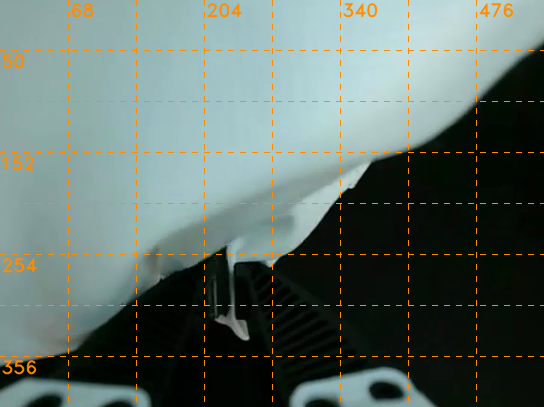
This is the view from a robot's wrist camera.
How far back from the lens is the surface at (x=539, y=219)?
Depth: 13.6 cm.
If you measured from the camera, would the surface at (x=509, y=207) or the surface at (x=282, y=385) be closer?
The surface at (x=282, y=385) is closest.
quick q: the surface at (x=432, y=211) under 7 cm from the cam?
no
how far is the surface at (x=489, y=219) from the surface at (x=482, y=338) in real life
Roughly 4.2 cm in a straight line.
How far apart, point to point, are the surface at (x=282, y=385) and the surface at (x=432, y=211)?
approx 7.9 cm
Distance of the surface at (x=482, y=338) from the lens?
The surface at (x=482, y=338) sits about 14.6 cm away.
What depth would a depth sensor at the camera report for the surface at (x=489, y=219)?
I'd estimate 13.8 cm.
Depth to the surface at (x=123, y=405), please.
8.5 cm from the camera.
